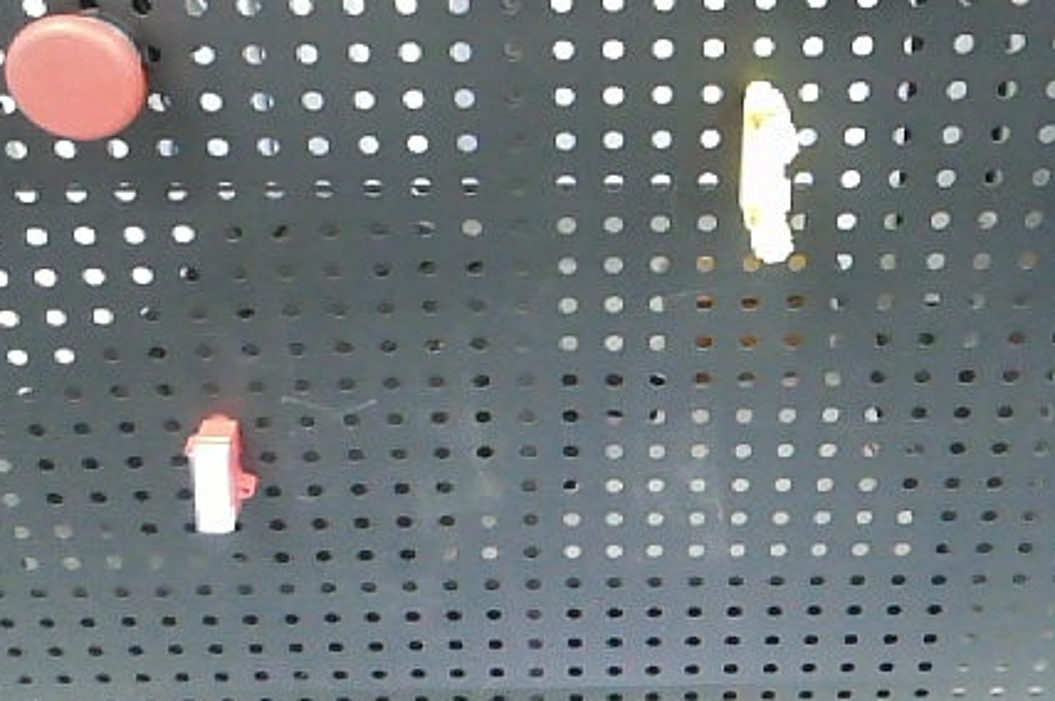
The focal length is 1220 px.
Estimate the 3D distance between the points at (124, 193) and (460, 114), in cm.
11.4
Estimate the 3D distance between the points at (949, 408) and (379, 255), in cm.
21.2
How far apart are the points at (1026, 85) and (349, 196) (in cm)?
22.2
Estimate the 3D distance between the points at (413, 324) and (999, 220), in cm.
20.4
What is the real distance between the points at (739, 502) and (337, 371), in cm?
15.8
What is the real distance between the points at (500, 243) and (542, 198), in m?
0.022
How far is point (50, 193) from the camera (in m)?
0.397
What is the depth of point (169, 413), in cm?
43.6
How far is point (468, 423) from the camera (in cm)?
44.3
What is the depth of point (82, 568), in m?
0.471
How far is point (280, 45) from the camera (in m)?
0.374
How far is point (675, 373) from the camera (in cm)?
43.4
